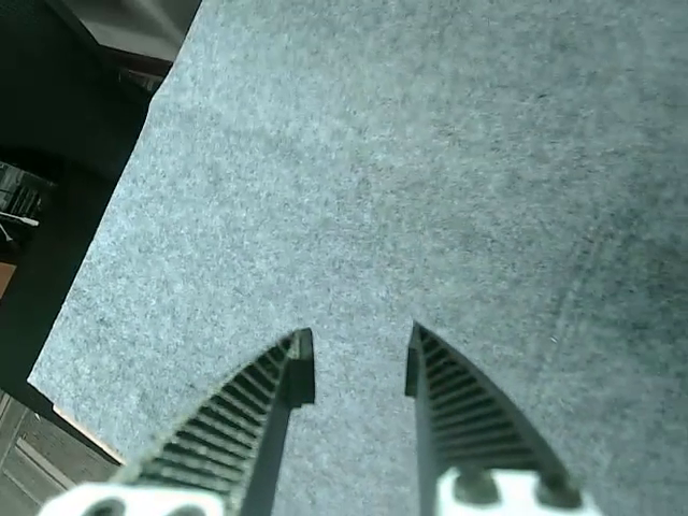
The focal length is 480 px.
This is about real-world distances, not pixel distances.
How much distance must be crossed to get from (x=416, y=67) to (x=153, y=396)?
0.325 m

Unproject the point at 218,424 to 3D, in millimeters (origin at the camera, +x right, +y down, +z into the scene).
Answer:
(-24, 32, 95)

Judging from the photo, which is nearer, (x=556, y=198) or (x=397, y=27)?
(x=556, y=198)

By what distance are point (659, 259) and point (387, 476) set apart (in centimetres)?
21.1

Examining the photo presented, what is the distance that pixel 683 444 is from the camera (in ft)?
0.864

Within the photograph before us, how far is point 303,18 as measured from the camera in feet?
1.331

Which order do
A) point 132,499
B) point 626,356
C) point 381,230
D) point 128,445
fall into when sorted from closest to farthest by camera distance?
point 132,499 → point 626,356 → point 381,230 → point 128,445

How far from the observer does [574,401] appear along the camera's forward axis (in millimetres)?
286

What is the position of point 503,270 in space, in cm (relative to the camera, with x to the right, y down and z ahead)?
(10.4, 0.7, 31.3)

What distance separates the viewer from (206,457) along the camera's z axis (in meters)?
0.086

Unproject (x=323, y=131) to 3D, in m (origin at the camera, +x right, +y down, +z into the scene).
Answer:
(-0.015, -0.100, 0.378)

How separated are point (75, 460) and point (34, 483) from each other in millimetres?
171

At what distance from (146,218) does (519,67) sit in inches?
12.60

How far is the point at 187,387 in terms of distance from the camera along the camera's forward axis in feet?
1.238

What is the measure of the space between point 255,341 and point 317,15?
0.269 metres

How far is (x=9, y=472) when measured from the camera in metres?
1.456

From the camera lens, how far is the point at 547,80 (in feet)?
1.066

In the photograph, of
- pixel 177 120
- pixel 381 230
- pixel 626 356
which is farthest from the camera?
pixel 177 120

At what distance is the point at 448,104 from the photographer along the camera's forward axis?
347 mm

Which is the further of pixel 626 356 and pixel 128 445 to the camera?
pixel 128 445

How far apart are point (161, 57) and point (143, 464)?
196.2cm

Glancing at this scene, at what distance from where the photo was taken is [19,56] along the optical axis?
489 millimetres
